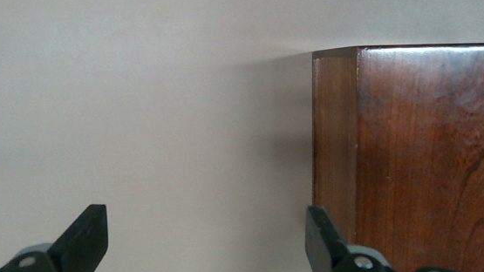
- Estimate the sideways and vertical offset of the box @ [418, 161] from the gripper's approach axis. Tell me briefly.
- Go 23.0 centimeters to the right and 3.3 centimeters down.
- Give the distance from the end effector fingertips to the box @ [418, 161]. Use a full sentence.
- Distance from the claw tips to the box @ [418, 161] is estimated at 32.1 centimeters.
